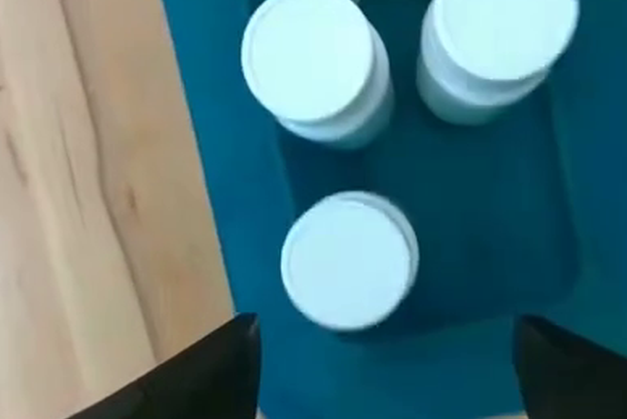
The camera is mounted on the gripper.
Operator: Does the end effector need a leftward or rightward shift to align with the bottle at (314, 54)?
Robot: Left.
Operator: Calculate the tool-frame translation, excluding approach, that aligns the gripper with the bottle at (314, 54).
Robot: Left 0.018m, then up 0.056m.
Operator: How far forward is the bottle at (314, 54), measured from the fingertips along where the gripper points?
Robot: About 0.049m.
